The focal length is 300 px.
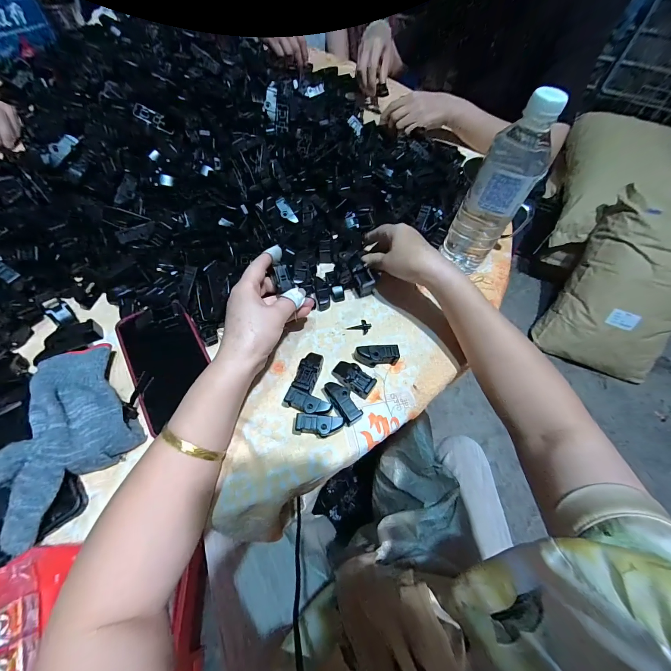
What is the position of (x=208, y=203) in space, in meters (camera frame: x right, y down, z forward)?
(-0.166, -0.173, 0.398)

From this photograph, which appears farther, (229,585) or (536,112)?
(229,585)

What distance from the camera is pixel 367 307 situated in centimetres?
40.4

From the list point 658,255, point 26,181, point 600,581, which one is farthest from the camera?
point 658,255

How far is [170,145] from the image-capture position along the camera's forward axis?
1.305 feet

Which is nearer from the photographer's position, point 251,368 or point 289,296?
point 251,368

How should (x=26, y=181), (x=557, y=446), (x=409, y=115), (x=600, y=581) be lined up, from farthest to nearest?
(x=409, y=115) → (x=26, y=181) → (x=557, y=446) → (x=600, y=581)

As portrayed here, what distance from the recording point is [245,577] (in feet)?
1.447

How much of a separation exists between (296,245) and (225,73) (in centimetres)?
27.6

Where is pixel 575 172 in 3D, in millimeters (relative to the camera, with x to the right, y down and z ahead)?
(1064, -721, 1341)

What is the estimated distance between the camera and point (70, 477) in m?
0.271

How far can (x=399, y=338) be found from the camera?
38.1cm

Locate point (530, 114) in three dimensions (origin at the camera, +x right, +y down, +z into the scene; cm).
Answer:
(19.1, -21.6, 29.6)

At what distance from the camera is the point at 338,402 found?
0.312 m

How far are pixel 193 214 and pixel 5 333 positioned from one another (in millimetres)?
250

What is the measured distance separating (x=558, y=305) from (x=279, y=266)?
1.451m

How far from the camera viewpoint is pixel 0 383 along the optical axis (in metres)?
0.307

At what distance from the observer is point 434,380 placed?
356 mm

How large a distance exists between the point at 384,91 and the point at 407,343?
23.52 inches

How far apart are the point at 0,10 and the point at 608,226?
1829 millimetres

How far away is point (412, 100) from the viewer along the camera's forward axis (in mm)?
608

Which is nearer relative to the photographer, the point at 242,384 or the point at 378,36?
the point at 242,384

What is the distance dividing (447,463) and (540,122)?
562mm
